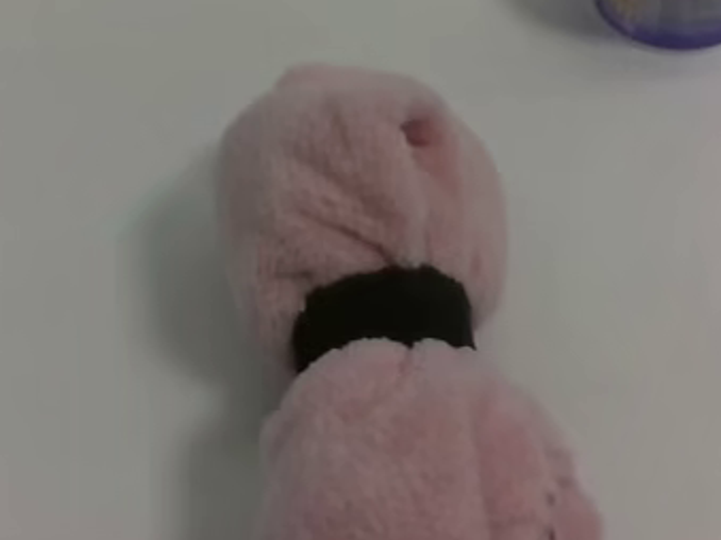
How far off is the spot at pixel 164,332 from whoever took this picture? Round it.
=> Its depth is about 0.43 m.
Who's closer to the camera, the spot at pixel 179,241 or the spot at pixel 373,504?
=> The spot at pixel 373,504 is nearer.
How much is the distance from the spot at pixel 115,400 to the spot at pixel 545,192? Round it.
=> Around 0.16 m.
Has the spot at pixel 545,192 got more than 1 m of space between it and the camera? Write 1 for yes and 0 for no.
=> 0
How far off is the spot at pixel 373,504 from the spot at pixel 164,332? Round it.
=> Roughly 0.14 m in a straight line.
